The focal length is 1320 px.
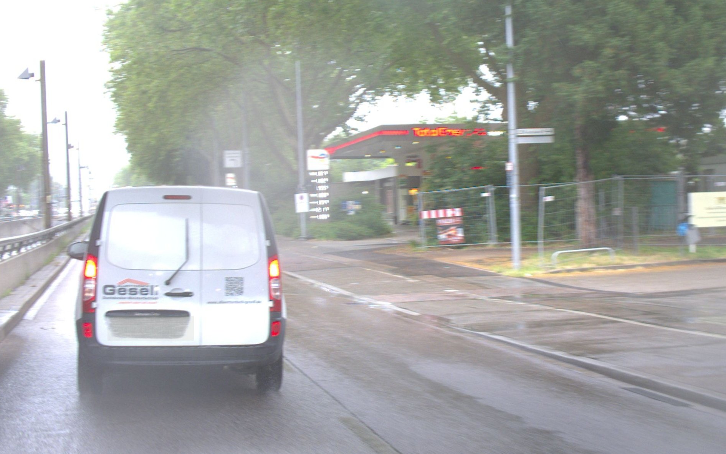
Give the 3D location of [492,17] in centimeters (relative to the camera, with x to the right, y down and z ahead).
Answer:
(334, -540, 3403)

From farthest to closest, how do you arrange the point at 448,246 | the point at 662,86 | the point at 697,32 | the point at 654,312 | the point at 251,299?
the point at 448,246 > the point at 662,86 > the point at 697,32 > the point at 654,312 > the point at 251,299

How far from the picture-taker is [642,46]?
29.1 metres

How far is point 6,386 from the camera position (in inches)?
470

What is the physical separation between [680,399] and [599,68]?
18811 mm

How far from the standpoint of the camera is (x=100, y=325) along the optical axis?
10.3 m

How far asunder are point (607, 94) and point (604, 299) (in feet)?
24.8

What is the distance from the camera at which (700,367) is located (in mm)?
12711

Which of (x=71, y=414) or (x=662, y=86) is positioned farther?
(x=662, y=86)

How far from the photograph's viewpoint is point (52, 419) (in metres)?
10.2

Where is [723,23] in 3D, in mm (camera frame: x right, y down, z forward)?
(8616, -4826, 31451)

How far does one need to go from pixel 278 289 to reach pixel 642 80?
20.8 meters

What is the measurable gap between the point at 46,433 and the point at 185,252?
1.74m

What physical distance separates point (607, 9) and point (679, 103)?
10.6ft

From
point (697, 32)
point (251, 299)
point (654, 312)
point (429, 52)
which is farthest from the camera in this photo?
point (429, 52)

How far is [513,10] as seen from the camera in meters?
31.3

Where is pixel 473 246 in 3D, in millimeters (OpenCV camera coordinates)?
(3598, 640, 42792)

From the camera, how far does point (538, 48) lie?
30.2m

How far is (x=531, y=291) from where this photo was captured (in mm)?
26223

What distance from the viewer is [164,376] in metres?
10.2

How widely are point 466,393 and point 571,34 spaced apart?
19.3 metres

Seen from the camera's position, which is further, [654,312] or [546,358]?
[654,312]

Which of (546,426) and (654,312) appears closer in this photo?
(546,426)
